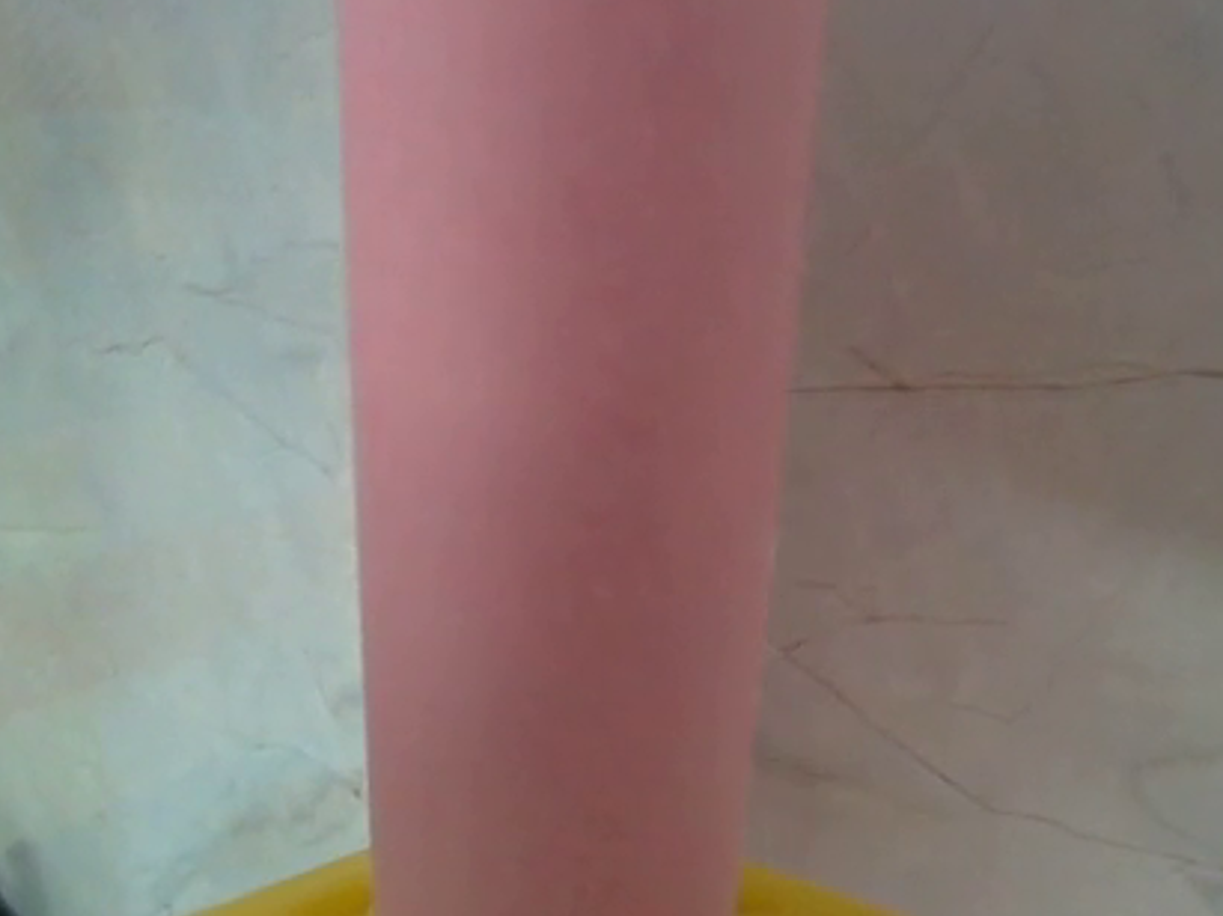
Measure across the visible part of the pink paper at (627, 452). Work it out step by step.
Actual size ≈ 1.6 cm
Edge pixels: (358, 452), (778, 452)
Size in the image = 778 − 358 = 420 px
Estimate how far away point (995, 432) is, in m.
0.126
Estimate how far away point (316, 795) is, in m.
0.248
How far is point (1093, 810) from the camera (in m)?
0.127
